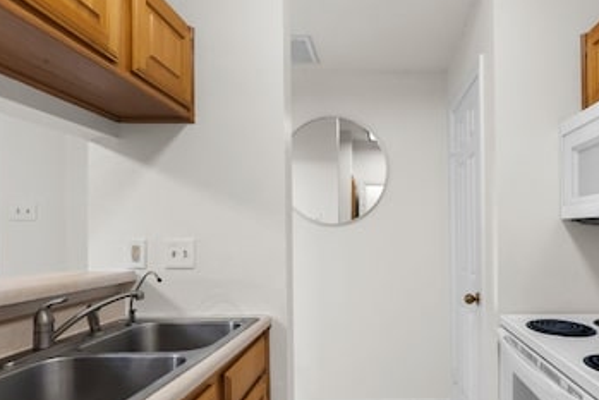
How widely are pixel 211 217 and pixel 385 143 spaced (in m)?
1.56

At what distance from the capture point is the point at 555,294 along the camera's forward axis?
71.9 inches

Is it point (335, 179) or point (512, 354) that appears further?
point (335, 179)

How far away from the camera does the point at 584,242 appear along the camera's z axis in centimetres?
183

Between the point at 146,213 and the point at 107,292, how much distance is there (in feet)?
1.12

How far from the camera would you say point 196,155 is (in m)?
2.08

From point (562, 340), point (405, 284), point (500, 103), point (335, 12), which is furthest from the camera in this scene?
point (405, 284)

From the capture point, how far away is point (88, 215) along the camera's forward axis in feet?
6.95

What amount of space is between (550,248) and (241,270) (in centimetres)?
128

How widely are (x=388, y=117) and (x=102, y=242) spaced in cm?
194

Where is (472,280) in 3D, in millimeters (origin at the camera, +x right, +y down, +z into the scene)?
(927, 430, 2434)

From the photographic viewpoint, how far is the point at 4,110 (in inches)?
66.1

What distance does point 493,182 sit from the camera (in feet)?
6.41

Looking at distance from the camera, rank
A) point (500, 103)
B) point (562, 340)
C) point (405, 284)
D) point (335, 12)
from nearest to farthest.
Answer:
1. point (562, 340)
2. point (500, 103)
3. point (335, 12)
4. point (405, 284)

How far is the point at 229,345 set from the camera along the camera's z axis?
1.49m

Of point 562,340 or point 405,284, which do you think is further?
point 405,284

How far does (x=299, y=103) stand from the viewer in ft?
11.0

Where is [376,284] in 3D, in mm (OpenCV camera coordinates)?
(529, 569, 3170)

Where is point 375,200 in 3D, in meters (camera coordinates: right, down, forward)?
(0.52, 0.00, 3.20)

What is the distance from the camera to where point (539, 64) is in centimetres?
192

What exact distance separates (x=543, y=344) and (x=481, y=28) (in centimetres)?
148

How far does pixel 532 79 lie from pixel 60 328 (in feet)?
6.28
